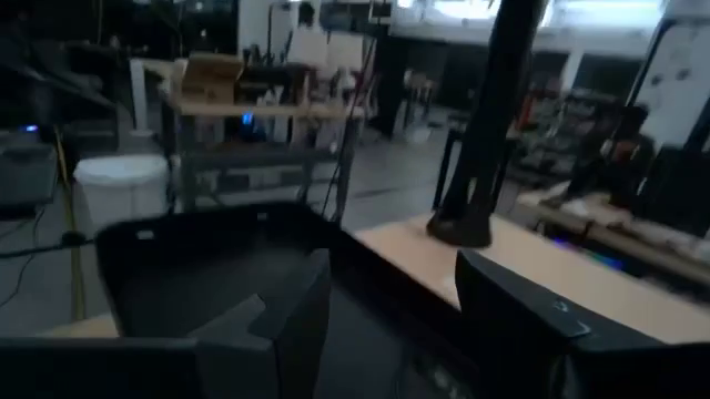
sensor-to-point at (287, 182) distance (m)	3.01
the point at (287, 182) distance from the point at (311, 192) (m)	0.24
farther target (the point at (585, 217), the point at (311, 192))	point at (311, 192)
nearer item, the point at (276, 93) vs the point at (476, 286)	point at (476, 286)
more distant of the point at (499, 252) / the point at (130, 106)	point at (130, 106)
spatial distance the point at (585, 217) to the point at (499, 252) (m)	0.86
